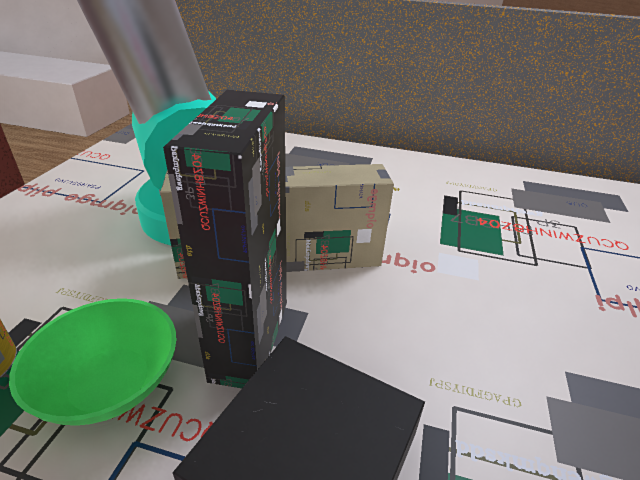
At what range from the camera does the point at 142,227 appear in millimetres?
439

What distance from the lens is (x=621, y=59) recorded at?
52.9 cm

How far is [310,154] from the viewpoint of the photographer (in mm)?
611

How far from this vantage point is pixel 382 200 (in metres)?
0.37

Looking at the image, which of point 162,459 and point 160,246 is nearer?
point 162,459

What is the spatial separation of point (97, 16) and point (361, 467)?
1.144 feet

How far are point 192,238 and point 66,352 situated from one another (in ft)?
0.51

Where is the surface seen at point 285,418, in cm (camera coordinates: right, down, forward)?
(-1.9, 10.0, 24.4)

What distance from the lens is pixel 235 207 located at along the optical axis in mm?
213

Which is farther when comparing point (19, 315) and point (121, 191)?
point (121, 191)

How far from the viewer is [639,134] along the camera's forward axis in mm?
569

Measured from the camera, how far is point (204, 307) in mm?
259

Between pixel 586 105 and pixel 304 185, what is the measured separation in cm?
43.8

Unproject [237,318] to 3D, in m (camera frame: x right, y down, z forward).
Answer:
(-0.049, 0.047, 0.260)

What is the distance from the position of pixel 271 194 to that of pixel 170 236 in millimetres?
139

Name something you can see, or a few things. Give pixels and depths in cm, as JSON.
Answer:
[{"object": "bowl", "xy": [93, 362], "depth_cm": 31.0}]

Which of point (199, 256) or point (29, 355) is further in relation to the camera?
point (29, 355)

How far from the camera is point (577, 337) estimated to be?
1.154 ft
